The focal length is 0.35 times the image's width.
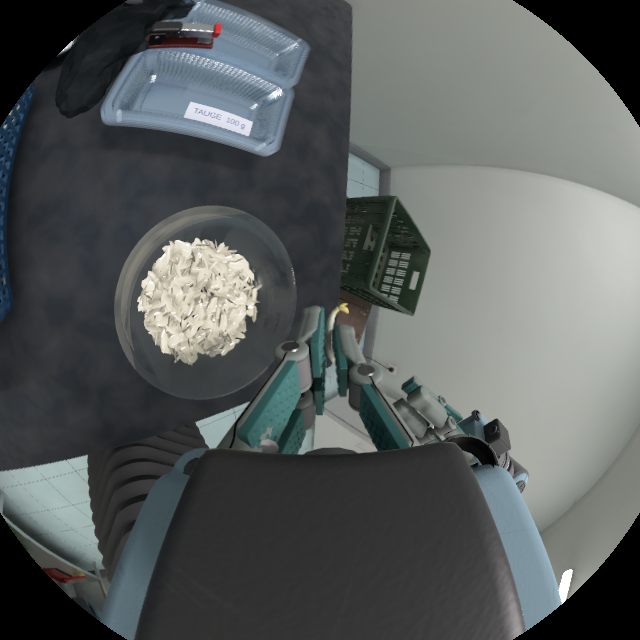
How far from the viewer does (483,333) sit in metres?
1.220

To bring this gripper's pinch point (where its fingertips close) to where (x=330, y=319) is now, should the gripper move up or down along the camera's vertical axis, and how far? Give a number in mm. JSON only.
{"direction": "up", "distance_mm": 18}

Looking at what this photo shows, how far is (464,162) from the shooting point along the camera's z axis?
996 millimetres

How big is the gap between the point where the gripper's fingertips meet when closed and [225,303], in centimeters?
14.5

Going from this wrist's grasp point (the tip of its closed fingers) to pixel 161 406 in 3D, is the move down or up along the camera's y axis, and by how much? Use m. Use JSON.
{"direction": "down", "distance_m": 0.082}

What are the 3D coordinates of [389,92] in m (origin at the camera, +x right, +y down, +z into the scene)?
(0.279, -0.913, 0.539)

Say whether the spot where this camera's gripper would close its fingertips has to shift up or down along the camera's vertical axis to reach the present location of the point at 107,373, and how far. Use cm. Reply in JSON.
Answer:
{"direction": "down", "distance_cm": 3.6}

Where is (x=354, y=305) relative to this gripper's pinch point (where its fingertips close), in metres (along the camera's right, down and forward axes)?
(0.152, -0.084, 0.886)

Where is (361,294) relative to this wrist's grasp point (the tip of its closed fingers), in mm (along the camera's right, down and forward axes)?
(149, -113, 693)

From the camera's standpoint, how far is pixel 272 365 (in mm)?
309

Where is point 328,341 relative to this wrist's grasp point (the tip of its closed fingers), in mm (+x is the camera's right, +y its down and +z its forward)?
(0, -4, 11)

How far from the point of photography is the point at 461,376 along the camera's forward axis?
1372 millimetres

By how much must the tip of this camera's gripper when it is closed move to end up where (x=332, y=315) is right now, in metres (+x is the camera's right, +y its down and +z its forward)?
(0.002, -0.021, 0.004)

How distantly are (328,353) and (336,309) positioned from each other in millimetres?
31

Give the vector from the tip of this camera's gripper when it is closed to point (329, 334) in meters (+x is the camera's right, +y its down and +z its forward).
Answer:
(0.000, -0.009, 0.009)

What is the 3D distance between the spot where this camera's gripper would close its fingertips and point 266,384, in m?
0.066

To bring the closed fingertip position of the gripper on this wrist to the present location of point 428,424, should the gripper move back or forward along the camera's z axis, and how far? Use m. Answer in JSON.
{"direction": "forward", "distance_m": 0.067}

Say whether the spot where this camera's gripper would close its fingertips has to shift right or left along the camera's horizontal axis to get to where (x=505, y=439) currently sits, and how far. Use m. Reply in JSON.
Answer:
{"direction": "right", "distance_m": 0.201}
